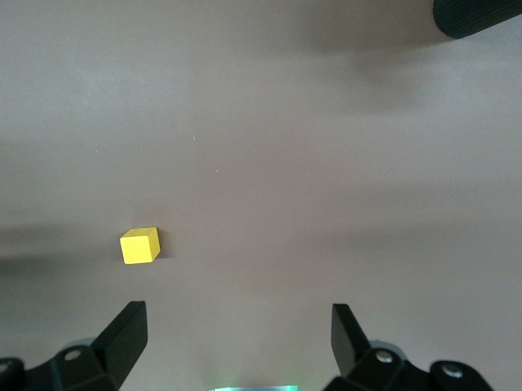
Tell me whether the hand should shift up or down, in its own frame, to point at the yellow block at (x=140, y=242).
Move down.

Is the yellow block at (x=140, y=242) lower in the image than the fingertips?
No.

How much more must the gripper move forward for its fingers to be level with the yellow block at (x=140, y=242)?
37.1 centimeters.

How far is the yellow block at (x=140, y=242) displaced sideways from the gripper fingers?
19.5 centimeters to the left, approximately.

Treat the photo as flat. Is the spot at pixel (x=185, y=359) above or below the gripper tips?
The spot at pixel (x=185, y=359) appears below the gripper tips in the photo.

